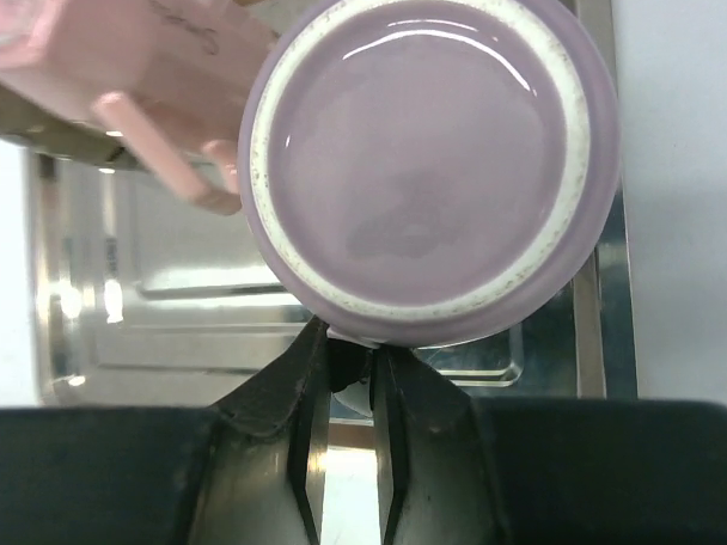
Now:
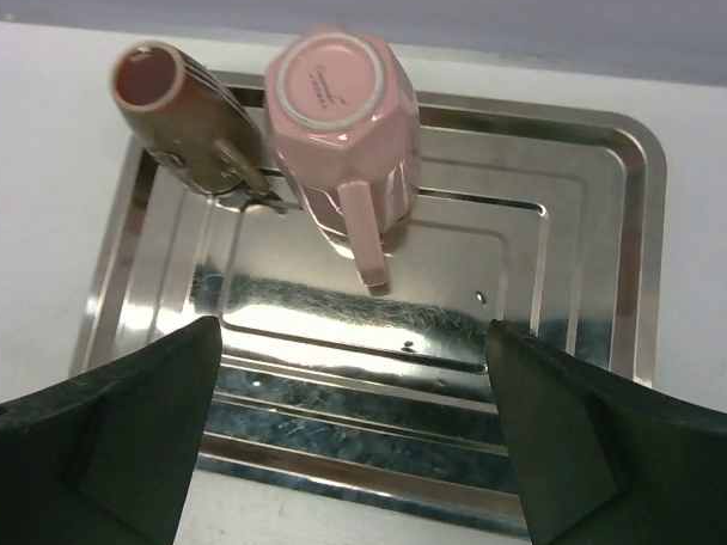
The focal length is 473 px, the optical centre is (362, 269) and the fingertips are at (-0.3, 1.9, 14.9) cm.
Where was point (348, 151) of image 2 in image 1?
[47, 58]
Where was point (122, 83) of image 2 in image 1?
out of view
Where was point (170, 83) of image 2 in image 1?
out of view
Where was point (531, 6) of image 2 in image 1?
out of view
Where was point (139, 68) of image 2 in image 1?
out of view
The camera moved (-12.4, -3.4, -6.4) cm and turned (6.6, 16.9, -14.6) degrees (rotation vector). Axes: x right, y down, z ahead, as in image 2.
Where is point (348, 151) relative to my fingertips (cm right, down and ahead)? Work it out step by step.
Same point in image 1: (47, 58)
Lens distortion: small
With the camera's turn undone = (47, 58) rotated by (-6.6, -16.9, 14.6) degrees = (-99, -31)
Shift in x = -99 − 348 = -447 px
Pixels from centre = -99 − 362 = -461 px
Depth = (focal length × move right − pixels from centre × move ahead) / shift = (473 × (-12.4) − (-461) × (-6.4)) / (-447) = (-5865.2 − 2950.4) / (-447) = -8815.6 / (-447) = 19.7 cm
Right of the camera = (x − centre x) × depth / focal length = (348 − 362) × 19.7 / 473 = -0.6 cm
Down from the camera = (y − centre y) × depth / focal length = (151 − 269) × 19.7 / 473 = -4.9 cm
Offset = (right, down, depth) − fingertips = (-0.6, -4.9, 19.7) − (-0.3, 1.9, 14.9) = (-0.3, -6.8, 4.8) cm
Is that point where the fingertips would close? no
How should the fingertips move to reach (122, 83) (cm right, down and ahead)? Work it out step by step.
Same point in image 1: out of view, so can't triangulate
Estimated depth ≈ 24.4 cm
Right of the camera ≈ -12.5 cm
Down from the camera ≈ -9.8 cm
Offset = (right, down, depth) − fingertips = (-12.5, -9.8, 24.4) − (-0.3, 1.9, 14.9) = (-12.2, -11.7, 9.5) cm
Is that point where the fingertips would close? no
